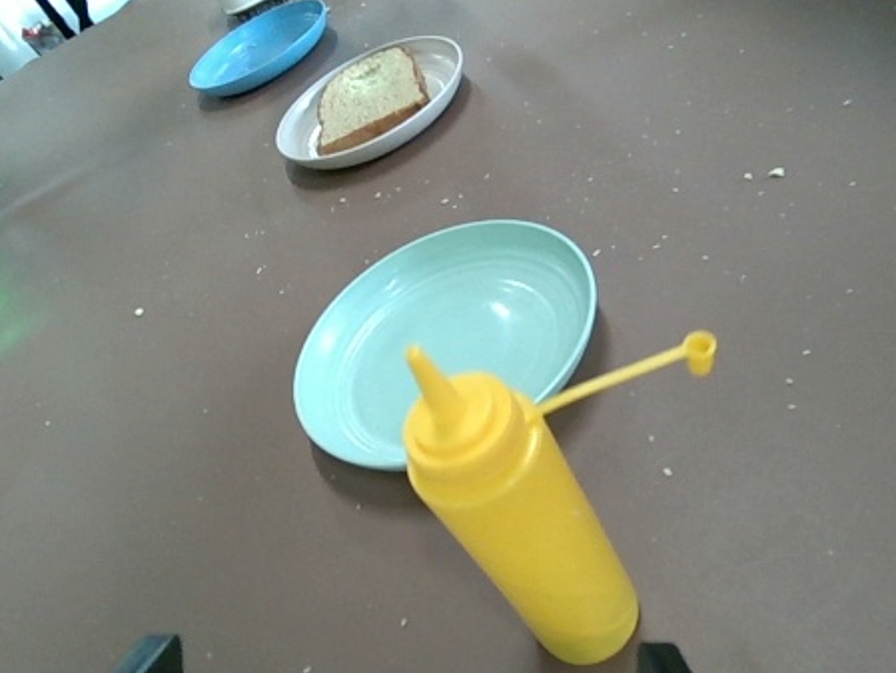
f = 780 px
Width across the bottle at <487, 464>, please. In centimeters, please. 4.5
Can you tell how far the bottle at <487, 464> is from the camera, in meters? 0.231
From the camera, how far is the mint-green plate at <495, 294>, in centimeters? 50.1
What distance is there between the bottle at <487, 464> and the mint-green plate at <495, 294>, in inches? 11.1
